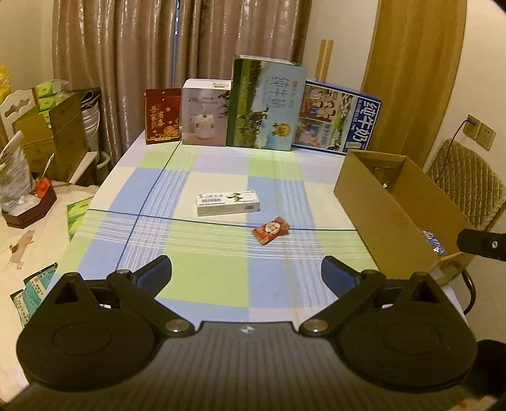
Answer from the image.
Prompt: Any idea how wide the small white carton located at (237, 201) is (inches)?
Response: 1.7 in

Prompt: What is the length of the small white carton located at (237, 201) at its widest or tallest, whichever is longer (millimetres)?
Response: 126 mm

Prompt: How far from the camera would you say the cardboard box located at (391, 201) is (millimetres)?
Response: 366 mm

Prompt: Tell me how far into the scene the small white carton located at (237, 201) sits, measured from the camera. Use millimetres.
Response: 471 mm

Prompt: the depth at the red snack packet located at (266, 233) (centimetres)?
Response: 44.0 cm

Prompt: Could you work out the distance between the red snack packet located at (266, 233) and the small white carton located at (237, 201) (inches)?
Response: 3.4 in

